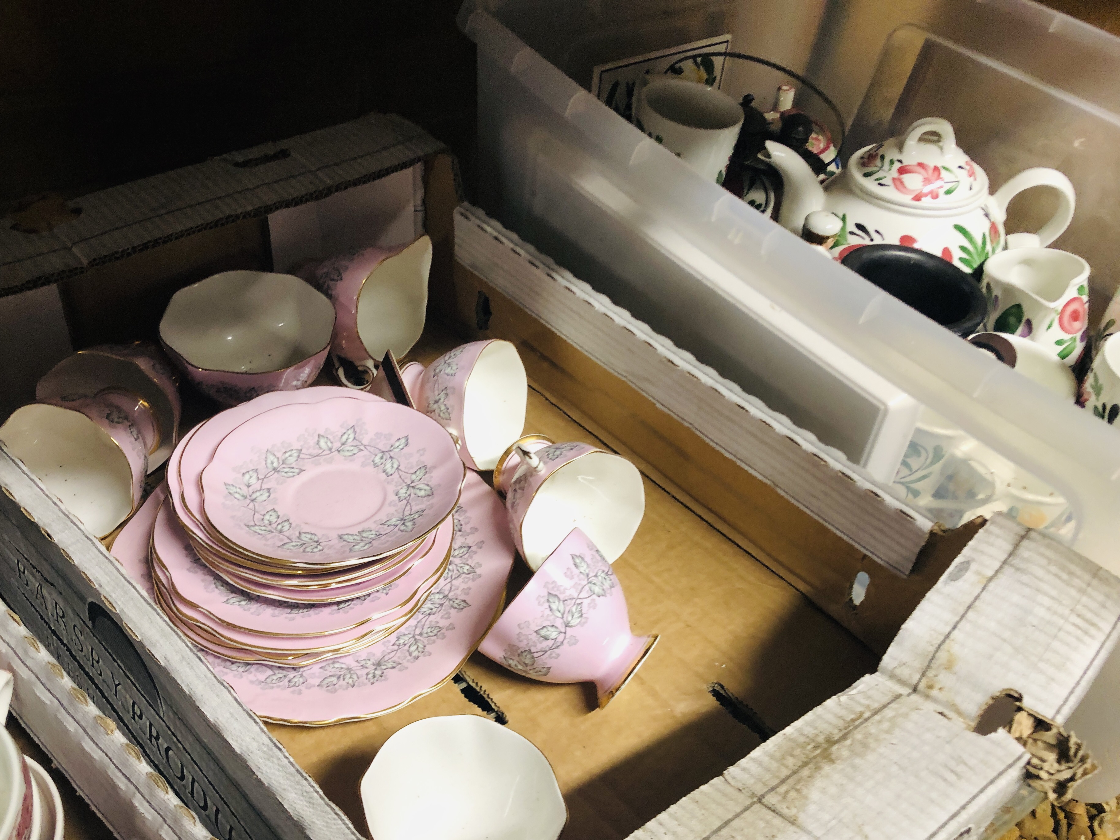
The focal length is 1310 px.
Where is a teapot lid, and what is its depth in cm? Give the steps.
Pixel: (919, 170)
Edges: (849, 165), (985, 173)
Span in pixels = √((985 − 849)² + (173 − 165)²) = 136 px
Real span ≈ 9.0 cm
Distance = focal length × real span / span in pixels = 1310 × 9.0 / 136 = 86.7 cm
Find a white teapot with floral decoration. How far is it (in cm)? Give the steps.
Pixel: (917, 197)
Edges: (786, 185), (1073, 207)
Span in pixels = √((1073 − 786)² + (207 − 185)²) = 288 px
Real span ≈ 19.1 cm
Distance = focal length × real span / span in pixels = 1310 × 19.1 / 288 = 86.9 cm
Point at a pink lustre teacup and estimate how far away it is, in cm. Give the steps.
Pixel: (570, 624)
Edges: (530, 578), (625, 684)
Span in pixels = √((625 − 530)² + (684 − 578)²) = 142 px
Real span ≈ 7.6 cm
Distance = focal length × real span / span in pixels = 1310 × 7.6 / 142 = 70.1 cm
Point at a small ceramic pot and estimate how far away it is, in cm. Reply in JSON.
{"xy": [464, 810], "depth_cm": 68.1}
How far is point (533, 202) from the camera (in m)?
0.913
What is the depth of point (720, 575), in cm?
80.2
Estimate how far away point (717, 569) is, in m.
0.805
